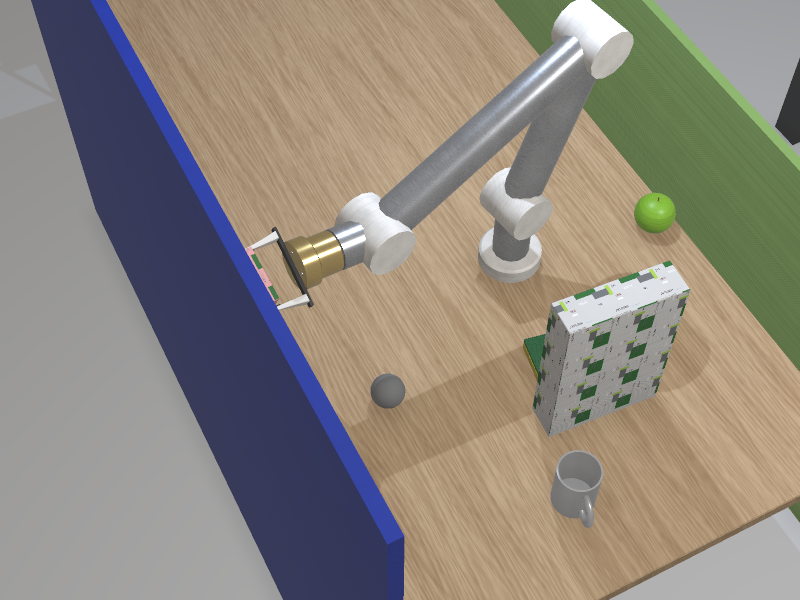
camera-to-mug near (578, 478) distance (feet): 6.4
farther one between point (479, 246) and the box near (608, 347): point (479, 246)
the ball near (387, 391) ↔ the mug near (578, 478) distance (feet): 1.1
